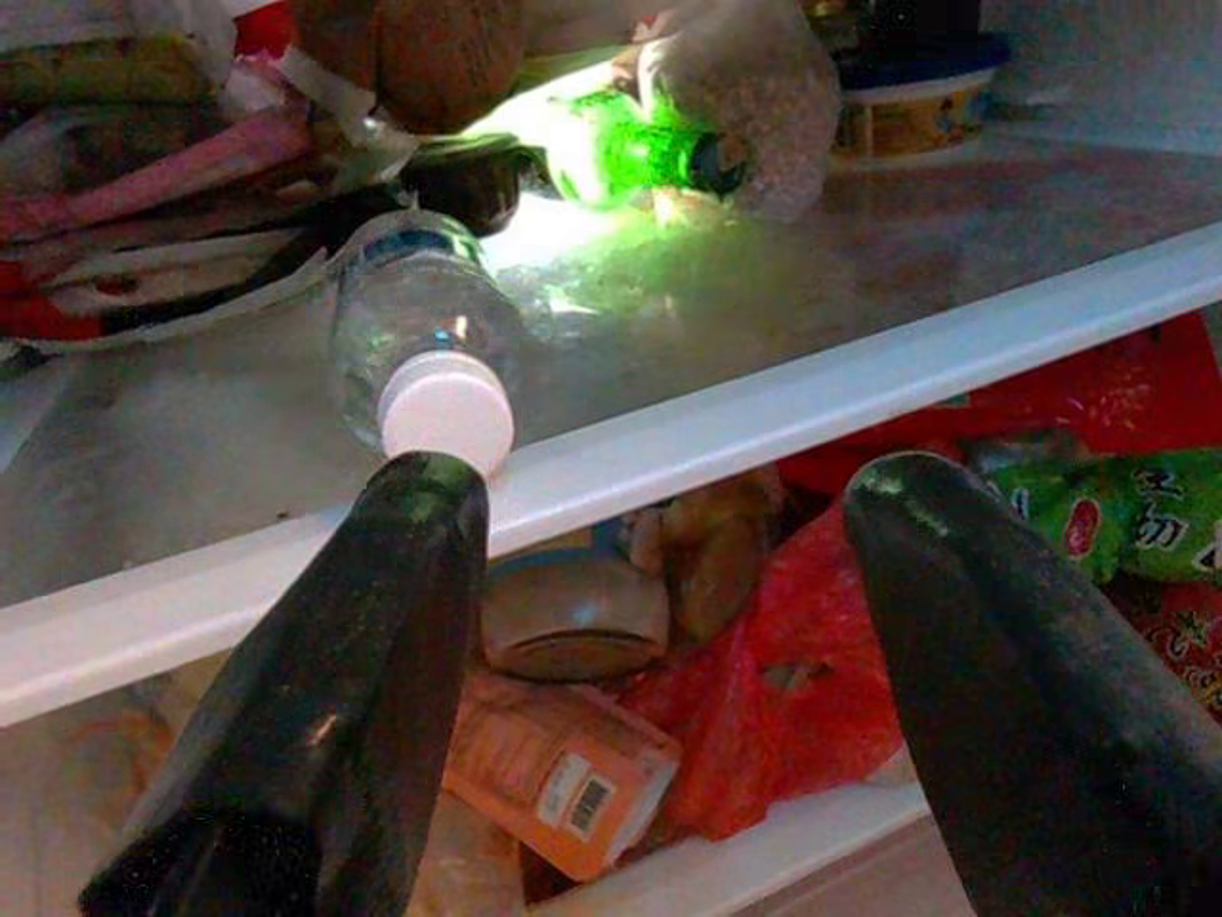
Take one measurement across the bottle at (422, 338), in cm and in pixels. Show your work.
Real span: about 4.9 cm
Edges: (333, 328), (516, 349)
Apparent span = sqrt((516 - 333)^2 + (349 - 328)^2) = 184 px
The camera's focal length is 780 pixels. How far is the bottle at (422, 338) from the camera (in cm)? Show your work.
Distance = focal length * real span / apparent span = 780 * 4.9 / 184 = 20.8 cm
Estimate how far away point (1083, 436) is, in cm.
30.9
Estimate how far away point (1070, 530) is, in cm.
31.3
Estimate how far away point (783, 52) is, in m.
0.381
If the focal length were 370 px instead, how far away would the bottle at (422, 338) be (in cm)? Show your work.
Distance = focal length * real span / apparent span = 370 * 4.9 / 184 = 9.9 cm
